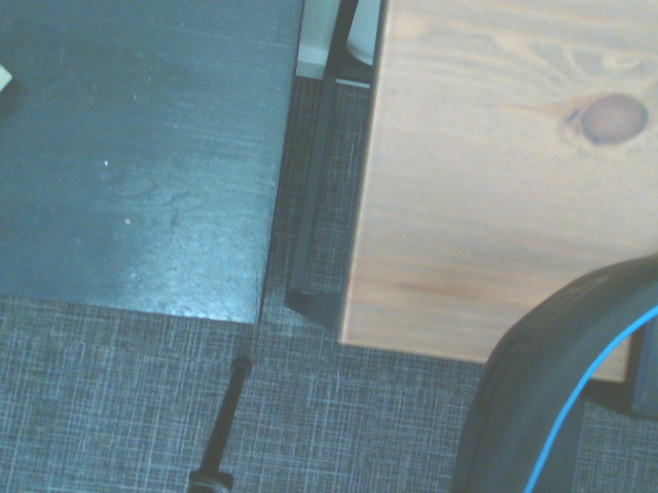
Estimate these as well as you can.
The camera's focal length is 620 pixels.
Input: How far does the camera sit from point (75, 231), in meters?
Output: 0.488 m.
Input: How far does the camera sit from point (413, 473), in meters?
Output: 0.965 m.
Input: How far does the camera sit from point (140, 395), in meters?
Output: 0.925 m.
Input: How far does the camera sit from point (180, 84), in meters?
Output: 0.498 m.
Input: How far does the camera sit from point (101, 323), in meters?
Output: 0.918 m.
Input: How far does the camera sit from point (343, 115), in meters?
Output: 0.954 m.
